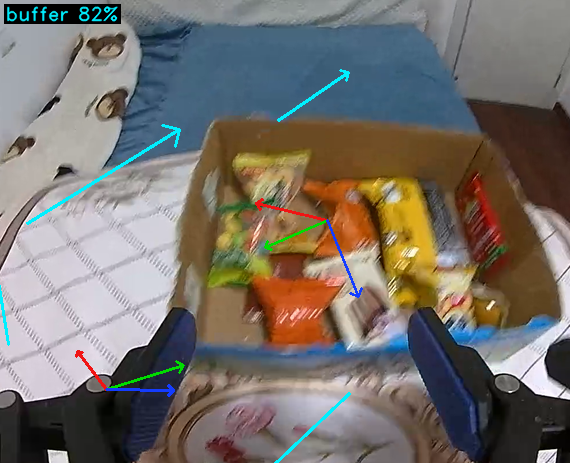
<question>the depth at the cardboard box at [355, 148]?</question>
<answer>Approx. 39.2 centimeters.</answer>
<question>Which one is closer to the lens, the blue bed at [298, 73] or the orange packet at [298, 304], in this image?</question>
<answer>The orange packet.</answer>
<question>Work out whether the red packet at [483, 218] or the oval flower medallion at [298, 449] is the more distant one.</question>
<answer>The red packet.</answer>
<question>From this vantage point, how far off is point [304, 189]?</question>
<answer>Approx. 41.3 centimeters.</answer>
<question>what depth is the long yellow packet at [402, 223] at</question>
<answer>Approx. 36.8 centimeters.</answer>
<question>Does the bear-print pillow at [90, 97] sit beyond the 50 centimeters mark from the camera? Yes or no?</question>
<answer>Yes.</answer>
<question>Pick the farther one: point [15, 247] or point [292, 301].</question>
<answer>Point [15, 247].</answer>
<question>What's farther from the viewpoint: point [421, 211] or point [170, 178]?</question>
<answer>Point [170, 178].</answer>
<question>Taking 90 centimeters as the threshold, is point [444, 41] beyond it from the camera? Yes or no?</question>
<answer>Yes.</answer>
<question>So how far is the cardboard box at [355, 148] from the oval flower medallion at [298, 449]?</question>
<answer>Approx. 32.0 centimeters.</answer>
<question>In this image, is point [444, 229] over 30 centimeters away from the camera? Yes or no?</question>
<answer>Yes.</answer>
